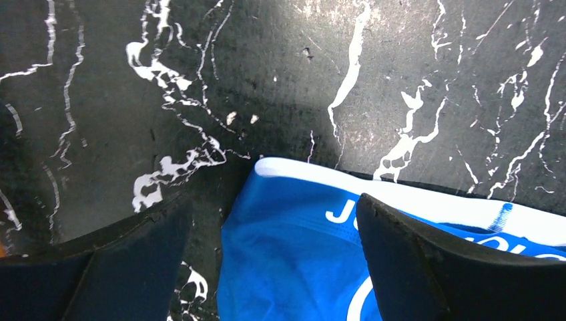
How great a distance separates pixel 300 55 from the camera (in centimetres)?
13.5

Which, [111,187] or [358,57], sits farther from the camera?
[111,187]

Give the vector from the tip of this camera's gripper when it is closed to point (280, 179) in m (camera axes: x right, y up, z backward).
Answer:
(0.004, 0.009, -0.007)

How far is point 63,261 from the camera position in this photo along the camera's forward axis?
0.198ft

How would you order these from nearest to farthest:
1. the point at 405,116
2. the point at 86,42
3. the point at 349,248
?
the point at 86,42 → the point at 405,116 → the point at 349,248

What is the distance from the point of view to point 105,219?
16.8cm

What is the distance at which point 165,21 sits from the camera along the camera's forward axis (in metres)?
0.13

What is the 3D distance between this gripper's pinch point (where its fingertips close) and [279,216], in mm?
20

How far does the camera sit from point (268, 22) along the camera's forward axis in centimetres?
12.9

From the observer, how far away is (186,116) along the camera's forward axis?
145 mm

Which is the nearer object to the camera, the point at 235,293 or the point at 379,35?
the point at 379,35

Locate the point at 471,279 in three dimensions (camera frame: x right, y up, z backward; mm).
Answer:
(41, -25, -61)

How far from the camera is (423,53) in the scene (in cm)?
13.8

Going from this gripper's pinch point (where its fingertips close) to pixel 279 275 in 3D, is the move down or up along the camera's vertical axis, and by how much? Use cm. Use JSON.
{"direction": "down", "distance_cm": 5.2}

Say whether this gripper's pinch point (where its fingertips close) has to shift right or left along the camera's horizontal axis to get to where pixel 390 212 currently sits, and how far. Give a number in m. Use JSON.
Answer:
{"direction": "right", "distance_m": 0.046}

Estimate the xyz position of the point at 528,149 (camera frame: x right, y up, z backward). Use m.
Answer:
(0.144, 0.008, -0.164)

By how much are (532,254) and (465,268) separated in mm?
178

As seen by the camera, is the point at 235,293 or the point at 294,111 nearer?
the point at 294,111

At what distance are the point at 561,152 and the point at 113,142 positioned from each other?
0.25 metres

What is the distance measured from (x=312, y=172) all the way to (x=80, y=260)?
114 millimetres

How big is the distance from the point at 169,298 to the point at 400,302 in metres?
0.09

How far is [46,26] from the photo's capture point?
0.408 ft

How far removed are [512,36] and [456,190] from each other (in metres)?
0.09

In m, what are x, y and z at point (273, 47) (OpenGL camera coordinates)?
(-0.002, 0.053, -0.134)

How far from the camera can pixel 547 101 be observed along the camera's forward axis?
15.2 cm

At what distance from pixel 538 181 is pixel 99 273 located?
0.748 ft

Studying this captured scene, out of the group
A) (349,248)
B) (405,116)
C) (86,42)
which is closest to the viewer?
(86,42)
